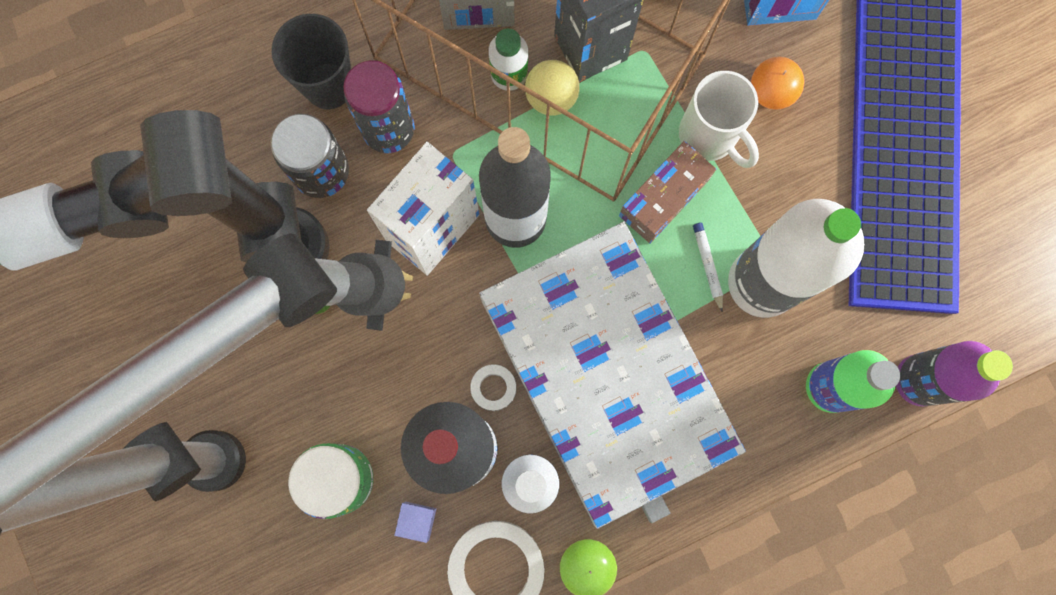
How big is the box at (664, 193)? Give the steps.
Physical size ≈ 11.8 cm
Edges: (633, 228), (701, 155)
Apparent size = √((701 - 633)² + (228 - 155)²) = 100 px
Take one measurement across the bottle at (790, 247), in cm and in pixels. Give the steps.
Physical size ≈ 8.4 cm
Edges: (776, 221), (815, 293)
Apparent size = √((815 - 776)² + (293 - 221)²) = 82 px
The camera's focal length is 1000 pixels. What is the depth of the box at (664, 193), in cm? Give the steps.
Depth = focal length × physical size / apparent size = 1000 × 11.8 / 100 = 118.0 cm
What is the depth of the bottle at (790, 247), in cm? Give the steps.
Depth = focal length × physical size / apparent size = 1000 × 8.4 / 82 = 102.4 cm
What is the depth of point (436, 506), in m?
1.185
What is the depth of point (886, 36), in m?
1.262
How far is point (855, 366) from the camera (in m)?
1.069
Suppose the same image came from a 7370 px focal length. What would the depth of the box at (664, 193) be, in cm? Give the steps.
Depth = focal length × physical size / apparent size = 7370 × 11.8 / 100 = 869.7 cm
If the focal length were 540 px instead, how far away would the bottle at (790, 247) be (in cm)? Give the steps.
Depth = focal length × physical size / apparent size = 540 × 8.4 / 82 = 55.3 cm
